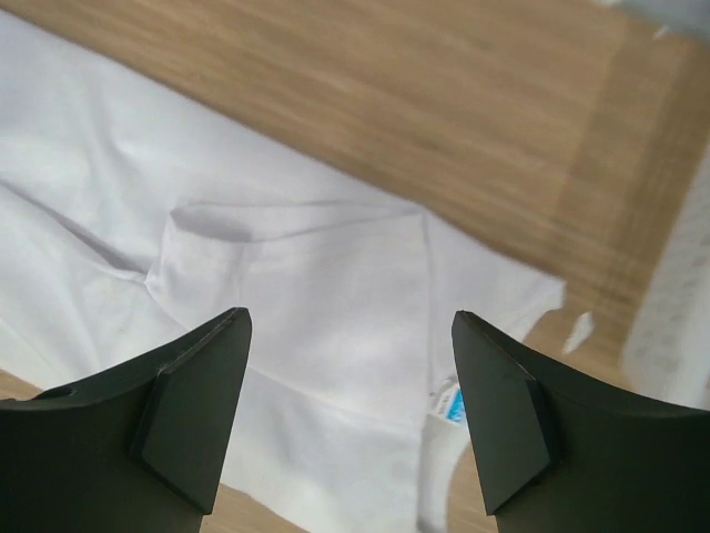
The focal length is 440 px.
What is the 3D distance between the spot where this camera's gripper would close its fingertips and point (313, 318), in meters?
0.13

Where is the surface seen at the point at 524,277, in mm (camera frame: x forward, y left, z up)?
(272, -105, -7)

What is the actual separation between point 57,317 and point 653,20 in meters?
0.42

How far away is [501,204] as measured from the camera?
0.887ft

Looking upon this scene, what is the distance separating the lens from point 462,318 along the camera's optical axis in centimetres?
14.1

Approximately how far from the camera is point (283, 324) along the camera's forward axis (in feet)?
0.91

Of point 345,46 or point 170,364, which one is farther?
point 345,46

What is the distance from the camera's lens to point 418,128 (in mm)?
269

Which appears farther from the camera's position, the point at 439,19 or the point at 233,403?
the point at 439,19

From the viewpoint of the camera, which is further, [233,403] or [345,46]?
[345,46]

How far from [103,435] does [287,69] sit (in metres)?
0.25

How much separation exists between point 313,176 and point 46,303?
0.19 m

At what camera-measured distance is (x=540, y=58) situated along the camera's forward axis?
26.5cm

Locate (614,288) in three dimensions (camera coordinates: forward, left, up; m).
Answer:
(0.272, -0.162, -0.014)

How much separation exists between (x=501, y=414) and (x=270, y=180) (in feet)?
0.70

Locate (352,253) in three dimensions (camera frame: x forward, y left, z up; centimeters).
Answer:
(27.4, 0.3, 0.8)

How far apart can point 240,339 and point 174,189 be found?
0.565 feet

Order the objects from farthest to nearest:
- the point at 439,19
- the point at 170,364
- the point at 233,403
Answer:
1. the point at 439,19
2. the point at 233,403
3. the point at 170,364

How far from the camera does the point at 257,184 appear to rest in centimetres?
27.3

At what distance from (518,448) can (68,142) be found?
0.31 m

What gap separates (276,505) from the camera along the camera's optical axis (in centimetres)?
28.5

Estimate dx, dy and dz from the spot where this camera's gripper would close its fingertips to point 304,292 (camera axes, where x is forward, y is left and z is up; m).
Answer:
(0.126, 0.030, 0.001)

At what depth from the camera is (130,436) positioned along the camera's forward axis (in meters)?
0.07

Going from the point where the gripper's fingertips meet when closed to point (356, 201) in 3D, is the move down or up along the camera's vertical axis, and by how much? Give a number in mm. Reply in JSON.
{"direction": "up", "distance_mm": 58}

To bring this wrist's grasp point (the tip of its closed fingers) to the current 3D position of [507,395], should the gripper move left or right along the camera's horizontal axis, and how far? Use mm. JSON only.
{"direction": "right", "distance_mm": 37}

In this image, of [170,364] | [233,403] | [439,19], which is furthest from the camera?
[439,19]

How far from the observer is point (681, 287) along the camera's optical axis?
218mm
